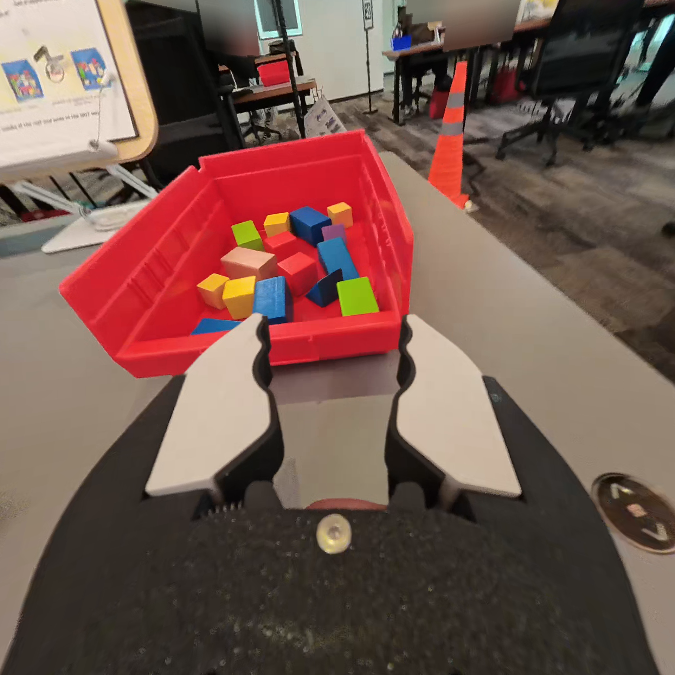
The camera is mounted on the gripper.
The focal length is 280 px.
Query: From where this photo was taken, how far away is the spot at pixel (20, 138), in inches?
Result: Approx. 14.7 inches
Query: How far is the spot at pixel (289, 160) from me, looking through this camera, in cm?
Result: Approx. 36.6 centimetres
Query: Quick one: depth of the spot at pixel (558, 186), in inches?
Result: Approx. 73.9 inches
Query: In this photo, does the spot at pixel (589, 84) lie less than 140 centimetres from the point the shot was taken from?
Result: No
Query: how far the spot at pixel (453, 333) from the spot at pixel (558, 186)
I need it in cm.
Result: Approx. 235.6 centimetres
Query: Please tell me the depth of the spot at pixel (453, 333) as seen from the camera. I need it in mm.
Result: Approx. 238 millimetres
